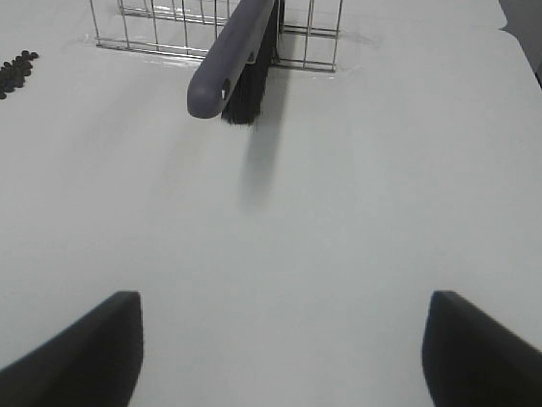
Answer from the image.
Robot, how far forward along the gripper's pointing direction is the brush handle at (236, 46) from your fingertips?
I'd say 12.7 in.
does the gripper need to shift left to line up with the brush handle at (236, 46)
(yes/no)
yes
